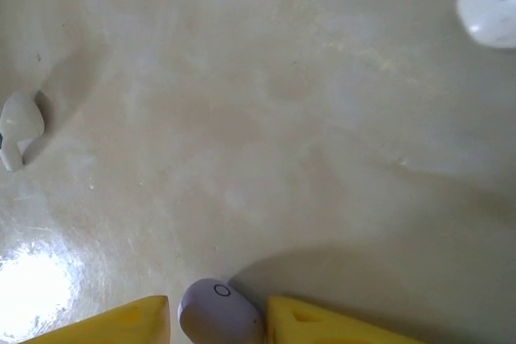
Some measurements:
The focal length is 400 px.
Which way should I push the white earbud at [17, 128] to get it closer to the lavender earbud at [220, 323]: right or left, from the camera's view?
Right

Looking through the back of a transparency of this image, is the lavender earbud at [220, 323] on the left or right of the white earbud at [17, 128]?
Left

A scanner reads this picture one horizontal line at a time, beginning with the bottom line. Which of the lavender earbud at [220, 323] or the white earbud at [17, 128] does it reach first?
The lavender earbud

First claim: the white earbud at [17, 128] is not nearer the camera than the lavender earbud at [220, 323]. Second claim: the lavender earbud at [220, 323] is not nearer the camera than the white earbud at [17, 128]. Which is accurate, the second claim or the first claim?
The first claim

